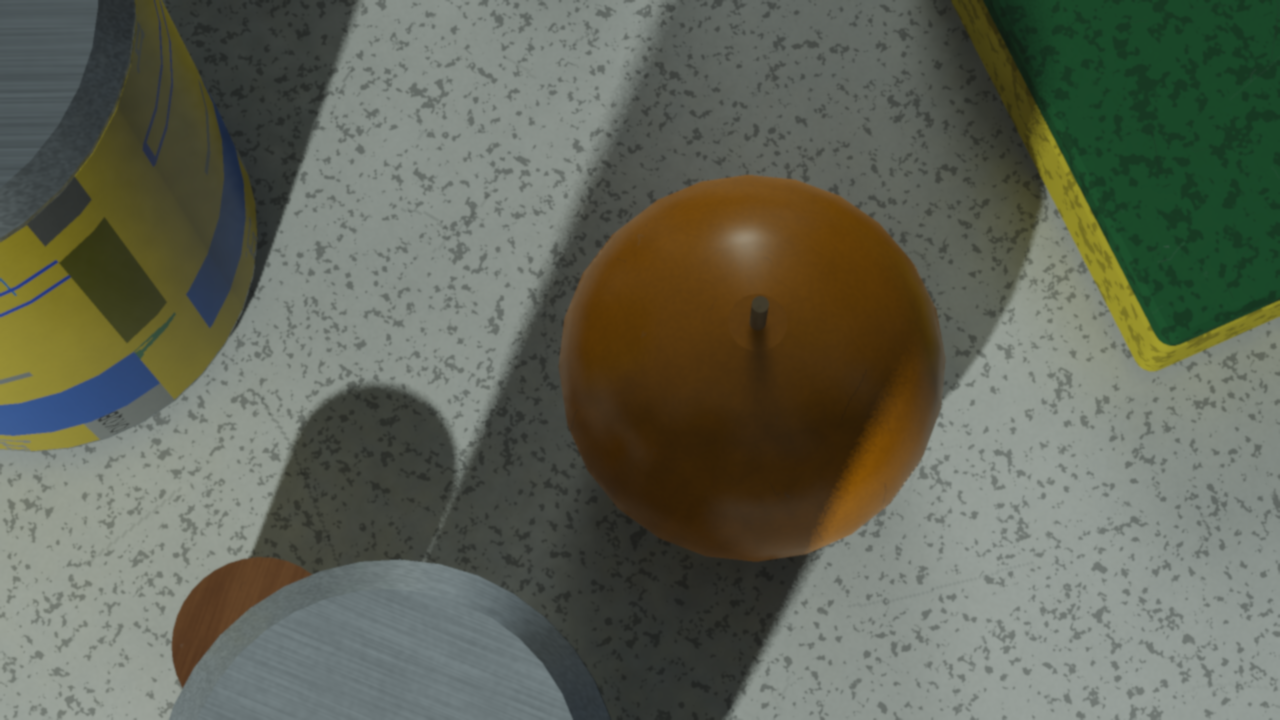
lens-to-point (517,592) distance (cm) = 41.5
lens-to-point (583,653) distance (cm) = 41.2
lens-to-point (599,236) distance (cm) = 43.0
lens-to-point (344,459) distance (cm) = 42.1
